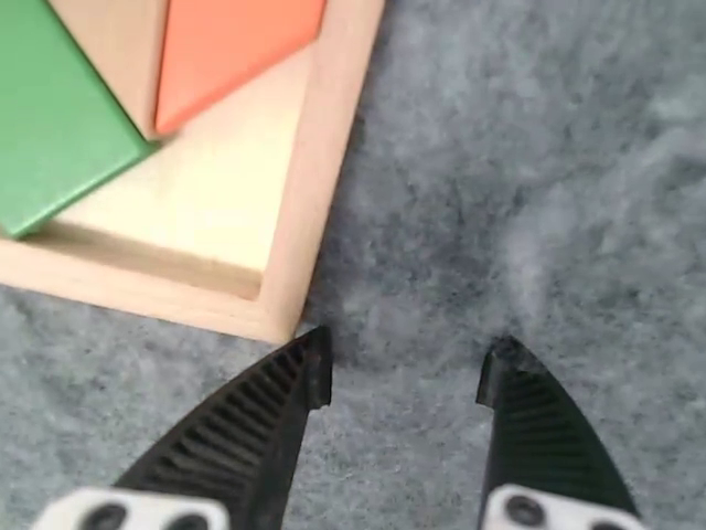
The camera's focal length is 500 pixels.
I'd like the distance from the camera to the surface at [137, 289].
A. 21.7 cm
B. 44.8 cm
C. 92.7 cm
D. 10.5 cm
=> D.
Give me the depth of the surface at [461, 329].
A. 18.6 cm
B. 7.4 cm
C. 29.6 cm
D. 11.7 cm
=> D.
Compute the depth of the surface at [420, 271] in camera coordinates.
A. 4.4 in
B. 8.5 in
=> A.
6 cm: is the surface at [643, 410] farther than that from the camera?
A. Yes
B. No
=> A.
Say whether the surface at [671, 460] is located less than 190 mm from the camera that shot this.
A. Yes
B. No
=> A.
